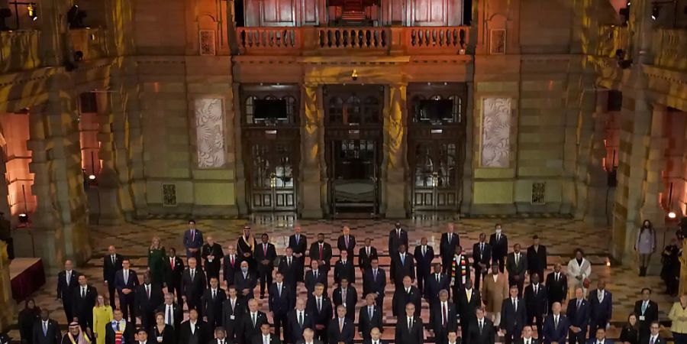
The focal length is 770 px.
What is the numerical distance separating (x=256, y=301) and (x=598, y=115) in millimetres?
13116

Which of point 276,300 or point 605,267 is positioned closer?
point 276,300

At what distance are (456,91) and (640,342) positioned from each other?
37.7ft

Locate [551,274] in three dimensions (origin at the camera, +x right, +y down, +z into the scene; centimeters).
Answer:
(379, 186, 1404)

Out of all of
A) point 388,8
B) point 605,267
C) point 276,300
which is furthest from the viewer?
point 388,8

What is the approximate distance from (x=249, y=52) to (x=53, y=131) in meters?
6.53

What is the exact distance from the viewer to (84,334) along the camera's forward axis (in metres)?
12.9

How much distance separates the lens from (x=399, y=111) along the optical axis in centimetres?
2211

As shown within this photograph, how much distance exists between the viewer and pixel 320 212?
2284cm

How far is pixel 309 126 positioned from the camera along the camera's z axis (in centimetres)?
2233

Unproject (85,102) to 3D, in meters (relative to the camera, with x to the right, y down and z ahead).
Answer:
(-7.53, -2.01, 22.42)

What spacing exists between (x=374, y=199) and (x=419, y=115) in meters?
2.86

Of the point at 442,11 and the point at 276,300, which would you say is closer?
the point at 276,300

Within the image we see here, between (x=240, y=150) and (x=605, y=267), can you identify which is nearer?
(x=605, y=267)

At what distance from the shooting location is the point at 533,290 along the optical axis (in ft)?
44.8

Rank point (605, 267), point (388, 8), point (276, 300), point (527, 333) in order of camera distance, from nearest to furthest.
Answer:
point (527, 333)
point (276, 300)
point (605, 267)
point (388, 8)

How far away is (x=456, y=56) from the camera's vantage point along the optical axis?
22.1 metres

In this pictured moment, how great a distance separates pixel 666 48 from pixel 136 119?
1441 centimetres

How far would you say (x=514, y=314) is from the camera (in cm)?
1265

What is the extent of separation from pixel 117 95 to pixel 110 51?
4.16 ft

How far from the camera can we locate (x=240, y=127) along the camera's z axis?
2283 centimetres

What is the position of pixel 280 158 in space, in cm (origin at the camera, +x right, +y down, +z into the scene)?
(-189, -40, 2314)

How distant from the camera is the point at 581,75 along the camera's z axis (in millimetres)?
21953
